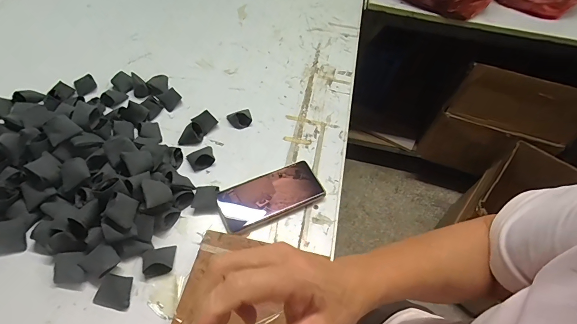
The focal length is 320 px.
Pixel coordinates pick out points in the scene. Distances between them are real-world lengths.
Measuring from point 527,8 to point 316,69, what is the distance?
65.2 centimetres

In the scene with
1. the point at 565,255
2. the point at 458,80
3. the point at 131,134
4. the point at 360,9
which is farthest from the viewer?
the point at 458,80

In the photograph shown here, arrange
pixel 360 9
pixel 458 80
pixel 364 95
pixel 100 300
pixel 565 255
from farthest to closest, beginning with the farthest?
pixel 364 95 → pixel 458 80 → pixel 360 9 → pixel 100 300 → pixel 565 255

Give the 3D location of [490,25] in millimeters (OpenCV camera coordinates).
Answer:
(536, -361, 858)

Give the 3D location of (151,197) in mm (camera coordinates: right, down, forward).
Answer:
(-181, 47, 427)

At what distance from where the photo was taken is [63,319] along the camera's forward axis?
0.389m

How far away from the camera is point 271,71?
0.702 m

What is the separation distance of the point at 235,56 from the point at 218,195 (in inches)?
14.21

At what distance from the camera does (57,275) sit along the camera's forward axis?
41.0cm

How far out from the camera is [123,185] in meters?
0.434

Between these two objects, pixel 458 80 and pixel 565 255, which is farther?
pixel 458 80

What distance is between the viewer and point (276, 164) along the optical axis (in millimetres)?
551

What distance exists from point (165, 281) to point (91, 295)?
0.295ft

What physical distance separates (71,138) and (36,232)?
147mm

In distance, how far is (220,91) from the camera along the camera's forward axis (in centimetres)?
65.5

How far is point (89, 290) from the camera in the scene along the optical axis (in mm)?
409

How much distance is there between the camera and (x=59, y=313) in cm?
39.2

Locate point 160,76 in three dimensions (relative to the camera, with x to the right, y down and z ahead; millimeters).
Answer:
(-248, -167, 628)

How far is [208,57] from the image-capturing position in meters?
0.720

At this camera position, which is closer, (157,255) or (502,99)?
(157,255)

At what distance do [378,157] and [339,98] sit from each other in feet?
2.805

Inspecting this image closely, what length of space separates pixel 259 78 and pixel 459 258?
0.515 meters

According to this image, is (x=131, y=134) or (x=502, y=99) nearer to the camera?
(x=131, y=134)
